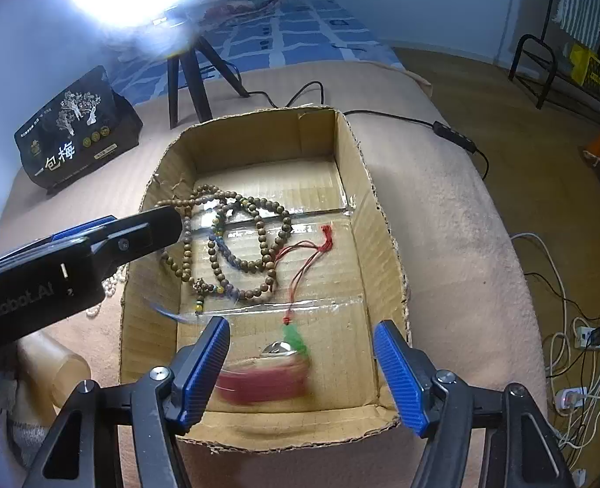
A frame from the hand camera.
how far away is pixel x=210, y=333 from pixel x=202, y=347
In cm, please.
0.9cm
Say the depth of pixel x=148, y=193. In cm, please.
20.2cm
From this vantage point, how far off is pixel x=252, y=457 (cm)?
15.1cm
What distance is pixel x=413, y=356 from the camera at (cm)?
8.7cm
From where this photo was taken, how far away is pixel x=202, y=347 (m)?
0.091m
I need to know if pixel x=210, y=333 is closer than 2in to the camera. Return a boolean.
False
